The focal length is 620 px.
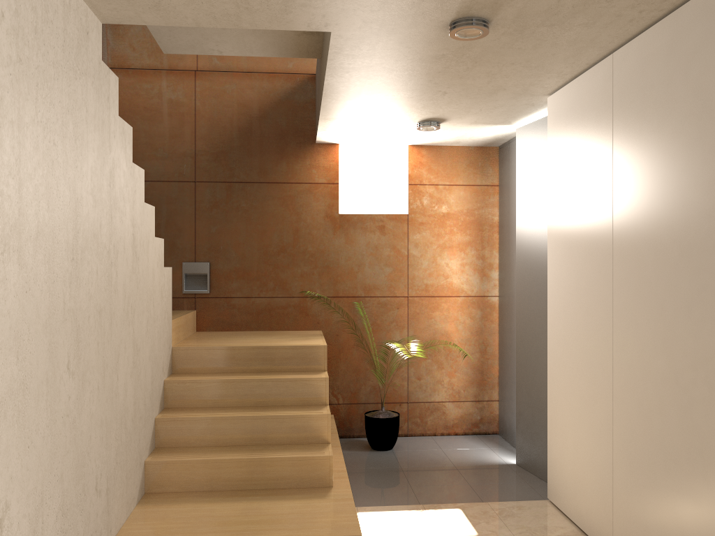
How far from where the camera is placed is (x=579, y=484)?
11.1 ft

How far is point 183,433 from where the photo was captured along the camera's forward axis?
3.71m

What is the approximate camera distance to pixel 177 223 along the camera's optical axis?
5172mm

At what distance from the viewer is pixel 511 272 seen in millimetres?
5103

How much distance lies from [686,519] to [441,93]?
258 cm

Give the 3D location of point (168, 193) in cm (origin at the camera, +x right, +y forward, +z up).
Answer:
(-158, 517, 62)

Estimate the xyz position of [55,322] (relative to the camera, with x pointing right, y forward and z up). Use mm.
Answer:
(-1065, 2183, -191)

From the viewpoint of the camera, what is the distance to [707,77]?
2.32 metres

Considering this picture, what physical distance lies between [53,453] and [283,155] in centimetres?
351

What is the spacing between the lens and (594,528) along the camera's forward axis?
3.21 metres

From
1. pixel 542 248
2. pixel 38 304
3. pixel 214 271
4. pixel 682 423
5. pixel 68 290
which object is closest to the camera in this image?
pixel 38 304

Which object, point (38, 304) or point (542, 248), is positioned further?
point (542, 248)

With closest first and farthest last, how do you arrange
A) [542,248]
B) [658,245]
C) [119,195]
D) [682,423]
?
[682,423]
[658,245]
[119,195]
[542,248]

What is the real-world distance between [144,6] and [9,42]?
81cm

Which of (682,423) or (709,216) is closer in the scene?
(709,216)

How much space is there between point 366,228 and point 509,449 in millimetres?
2159

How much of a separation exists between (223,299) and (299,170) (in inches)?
49.6

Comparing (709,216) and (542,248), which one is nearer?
(709,216)

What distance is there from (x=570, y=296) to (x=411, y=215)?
6.89 ft

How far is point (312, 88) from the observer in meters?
5.28

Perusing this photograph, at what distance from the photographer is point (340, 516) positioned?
3.13 meters

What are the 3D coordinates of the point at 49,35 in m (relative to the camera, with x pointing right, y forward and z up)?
(-1.06, 2.13, 0.80)

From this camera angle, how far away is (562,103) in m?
3.60
